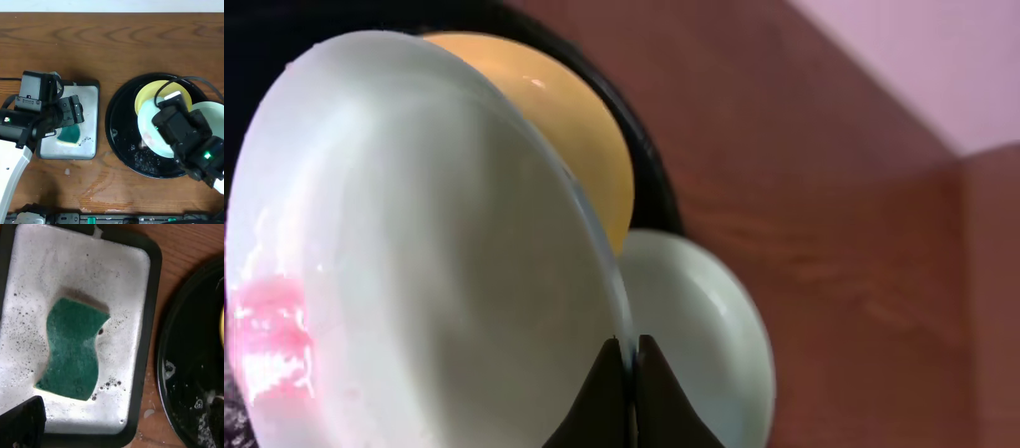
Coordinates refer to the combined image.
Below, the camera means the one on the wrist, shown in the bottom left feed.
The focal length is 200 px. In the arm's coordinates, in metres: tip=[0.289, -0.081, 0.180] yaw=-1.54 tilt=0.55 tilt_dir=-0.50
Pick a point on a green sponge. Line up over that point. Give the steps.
Green sponge: at (73, 348)
Spot straight below the gripper: (87, 364)
Error right in the picture ≈ -0.017 m
Error up in the picture ≈ 0.020 m
Picture right, in the arm's axes = (cos(yaw), sin(yaw)) = (cos(-1.54), sin(-1.54)) = (0.031, -1.000)
Picture up, in the arm's axes = (-sin(yaw), cos(yaw)) = (1.000, 0.031)
Move = error right * picture right + error up * picture up = -0.017 * (0.031, -1.000) + 0.020 * (1.000, 0.031) = (0.019, 0.018) m
Goal = tip + move = (0.289, -0.081) + (0.019, 0.018) = (0.308, -0.063) m
Length of the move = sqrt(0.019^2 + 0.018^2) = 0.026 m
Lined up before the move (within 0.02 m)? 0.026 >= 0.02, so no
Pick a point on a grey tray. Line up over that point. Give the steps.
Grey tray: at (132, 280)
Spot straight below the gripper: (87, 364)
Error right in the picture ≈ 0.061 m
Error up in the picture ≈ 0.113 m
Picture right, in the arm's axes = (cos(yaw), sin(yaw)) = (cos(-1.54), sin(-1.54)) = (0.031, -1.000)
Picture up, in the arm's axes = (-sin(yaw), cos(yaw)) = (1.000, 0.031)
Move = error right * picture right + error up * picture up = 0.061 * (0.031, -1.000) + 0.113 * (1.000, 0.031) = (0.115, -0.057) m
Goal = tip + move = (0.289, -0.081) + (0.115, -0.057) = (0.404, -0.138) m
Length of the move = sqrt(0.115^2 + (-0.057)^2) = 0.128 m
Lined up before the move (within 0.02 m)? 0.128 >= 0.02, so no
